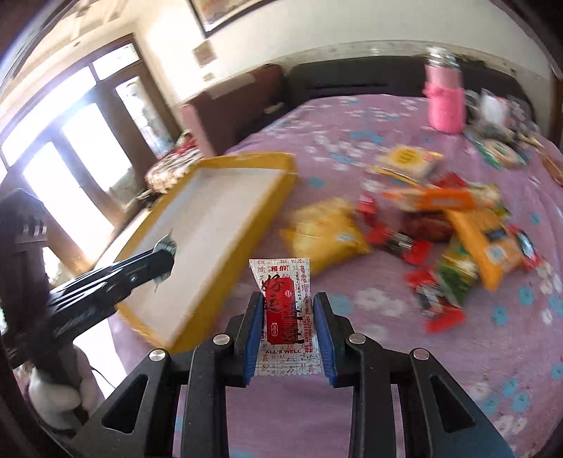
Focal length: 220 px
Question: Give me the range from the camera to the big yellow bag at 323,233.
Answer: 214 mm.

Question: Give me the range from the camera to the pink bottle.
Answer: 249 mm.

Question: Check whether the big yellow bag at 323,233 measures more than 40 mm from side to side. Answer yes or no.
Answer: Yes.

